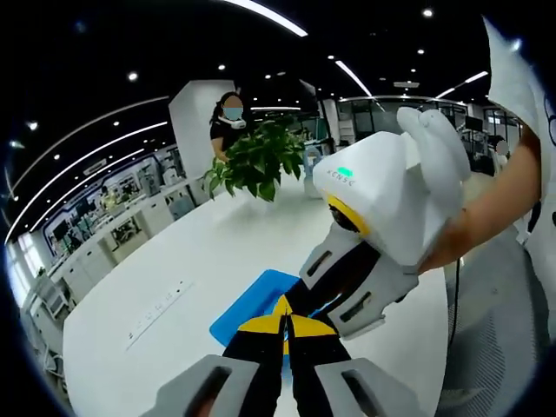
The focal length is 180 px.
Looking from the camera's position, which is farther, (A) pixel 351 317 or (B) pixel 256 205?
(B) pixel 256 205

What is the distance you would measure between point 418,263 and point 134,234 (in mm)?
4859

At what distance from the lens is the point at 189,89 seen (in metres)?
2.033

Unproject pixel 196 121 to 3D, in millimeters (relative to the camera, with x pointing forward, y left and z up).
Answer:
(2331, 1436, 1621)

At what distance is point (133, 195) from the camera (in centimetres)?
344.5

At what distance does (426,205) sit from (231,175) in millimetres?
632

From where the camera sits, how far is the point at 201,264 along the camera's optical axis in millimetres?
500

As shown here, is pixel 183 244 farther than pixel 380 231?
Yes

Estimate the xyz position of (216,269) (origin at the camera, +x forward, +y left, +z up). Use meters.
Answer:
(0.465, 0.193, -0.128)

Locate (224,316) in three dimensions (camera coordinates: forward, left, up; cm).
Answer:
(26.2, 10.3, -15.5)

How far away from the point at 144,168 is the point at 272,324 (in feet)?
18.065

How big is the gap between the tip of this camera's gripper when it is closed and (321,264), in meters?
0.047

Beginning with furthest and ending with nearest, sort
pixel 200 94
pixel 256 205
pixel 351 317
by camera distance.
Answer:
pixel 200 94 > pixel 256 205 > pixel 351 317

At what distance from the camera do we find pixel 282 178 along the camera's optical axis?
1125 millimetres

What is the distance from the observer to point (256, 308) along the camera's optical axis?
31.7 cm

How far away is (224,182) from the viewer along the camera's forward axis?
2.217 ft

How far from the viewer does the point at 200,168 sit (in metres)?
2.832

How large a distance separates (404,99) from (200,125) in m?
5.649

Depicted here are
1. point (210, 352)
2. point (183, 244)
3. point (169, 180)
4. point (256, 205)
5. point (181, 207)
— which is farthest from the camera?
point (181, 207)

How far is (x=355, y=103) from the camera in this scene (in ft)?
14.570

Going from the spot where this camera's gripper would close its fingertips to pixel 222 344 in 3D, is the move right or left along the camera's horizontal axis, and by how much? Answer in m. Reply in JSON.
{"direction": "left", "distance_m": 0.099}

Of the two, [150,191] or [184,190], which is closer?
[150,191]

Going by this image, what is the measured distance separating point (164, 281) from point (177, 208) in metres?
3.253

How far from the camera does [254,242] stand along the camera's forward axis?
549 millimetres

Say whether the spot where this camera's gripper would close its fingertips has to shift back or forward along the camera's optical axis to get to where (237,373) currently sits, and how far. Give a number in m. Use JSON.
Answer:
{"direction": "back", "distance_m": 0.071}

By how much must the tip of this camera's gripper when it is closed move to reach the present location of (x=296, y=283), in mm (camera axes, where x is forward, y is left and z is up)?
(44, -5, 4)

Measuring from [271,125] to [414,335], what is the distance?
707mm
